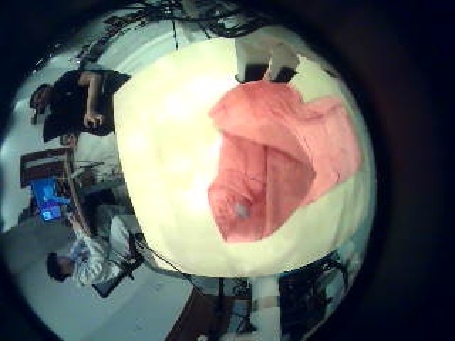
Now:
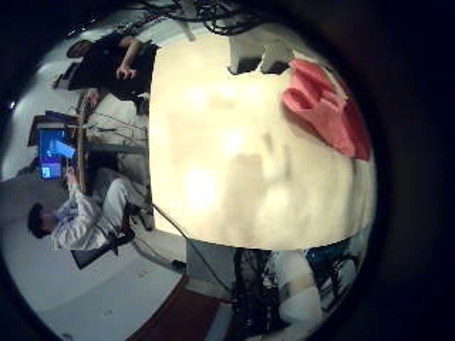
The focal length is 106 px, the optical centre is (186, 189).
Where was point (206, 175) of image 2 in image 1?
[183, 239]
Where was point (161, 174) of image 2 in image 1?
[151, 235]
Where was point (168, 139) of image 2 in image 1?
[149, 212]
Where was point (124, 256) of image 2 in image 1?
[139, 277]
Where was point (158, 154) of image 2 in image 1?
[145, 221]
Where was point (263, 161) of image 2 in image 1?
hidden
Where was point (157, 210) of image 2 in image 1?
[156, 257]
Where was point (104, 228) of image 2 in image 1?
[116, 259]
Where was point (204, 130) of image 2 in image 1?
[173, 208]
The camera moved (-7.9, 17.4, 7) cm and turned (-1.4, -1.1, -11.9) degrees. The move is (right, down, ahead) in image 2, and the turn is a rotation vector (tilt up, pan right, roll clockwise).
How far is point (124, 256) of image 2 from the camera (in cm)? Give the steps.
Match in image 1: (139, 277)
Lens distortion: too large to triangulate
Depth ≈ 146.7 cm
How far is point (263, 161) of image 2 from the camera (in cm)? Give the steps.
Match in image 1: hidden, so can't triangulate
Depth ≈ 17.9 cm
